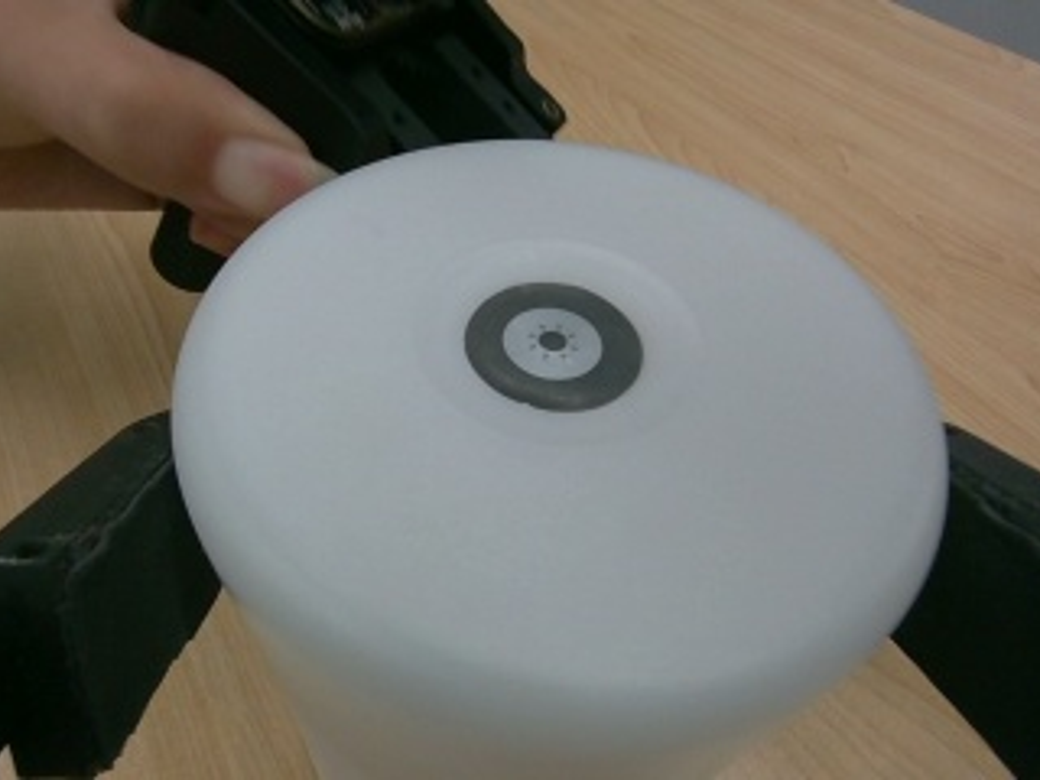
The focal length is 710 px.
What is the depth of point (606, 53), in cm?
38.9
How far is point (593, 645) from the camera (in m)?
0.053
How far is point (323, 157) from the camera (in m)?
0.128
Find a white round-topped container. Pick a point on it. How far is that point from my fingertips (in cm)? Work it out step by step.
Where the fingertips would meet: at (522, 430), depth ≈ 11.2 cm
White round-topped container: at (560, 456), depth ≈ 6.3 cm
Forward = object depth - fingertip depth = 6.3 - 11.2 = -4.9 cm
Right of the fingertips ≈ 0.0 cm
Down from the fingertips ≈ -0.1 cm
Total distance = √(forward² + right² + down²) = √((-4.9)² + 0.0² + (-0.1)²) = 4.9 cm
